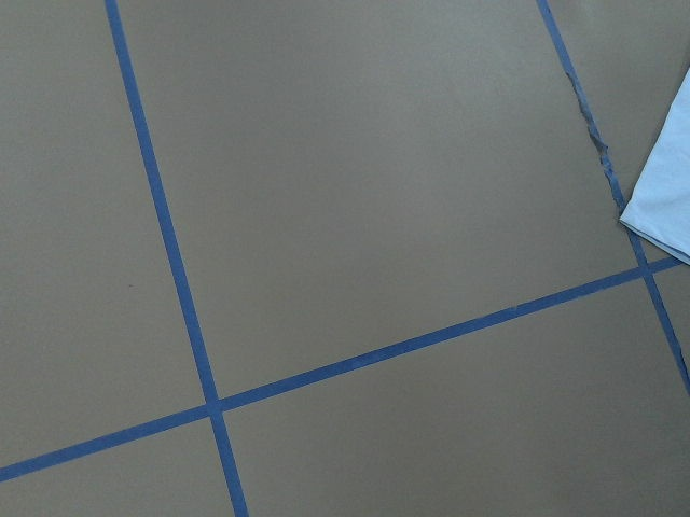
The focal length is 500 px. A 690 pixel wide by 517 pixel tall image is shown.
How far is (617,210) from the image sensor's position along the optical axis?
470 millimetres

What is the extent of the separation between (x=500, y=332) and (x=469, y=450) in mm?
103

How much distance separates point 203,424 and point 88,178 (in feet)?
0.743

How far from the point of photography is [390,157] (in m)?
0.454

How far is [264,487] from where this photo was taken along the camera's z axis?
1.303 ft

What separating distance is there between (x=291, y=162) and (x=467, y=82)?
0.185 metres

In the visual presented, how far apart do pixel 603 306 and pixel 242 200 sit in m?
0.336

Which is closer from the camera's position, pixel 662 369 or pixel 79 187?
pixel 79 187

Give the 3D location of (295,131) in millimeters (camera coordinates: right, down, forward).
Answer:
(-44, -116, 448)

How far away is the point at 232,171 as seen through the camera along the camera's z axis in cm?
43.6

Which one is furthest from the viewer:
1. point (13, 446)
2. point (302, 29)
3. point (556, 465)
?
point (302, 29)

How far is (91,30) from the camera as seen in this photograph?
1.454 feet

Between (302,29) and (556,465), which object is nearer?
(556,465)

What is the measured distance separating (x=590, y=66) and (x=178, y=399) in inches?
19.30

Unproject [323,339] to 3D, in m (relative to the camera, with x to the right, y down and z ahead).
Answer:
(-0.018, 0.066, 0.421)

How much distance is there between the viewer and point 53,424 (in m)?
0.388

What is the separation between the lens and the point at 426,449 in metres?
0.415

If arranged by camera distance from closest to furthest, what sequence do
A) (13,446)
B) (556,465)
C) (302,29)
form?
(13,446) < (556,465) < (302,29)

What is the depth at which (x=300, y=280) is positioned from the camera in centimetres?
42.7

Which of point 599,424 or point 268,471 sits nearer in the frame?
point 268,471

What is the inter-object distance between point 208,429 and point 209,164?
0.726 ft

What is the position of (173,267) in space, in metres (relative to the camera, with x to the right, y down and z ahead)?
(-0.143, 0.005, 0.417)

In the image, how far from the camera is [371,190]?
447 mm
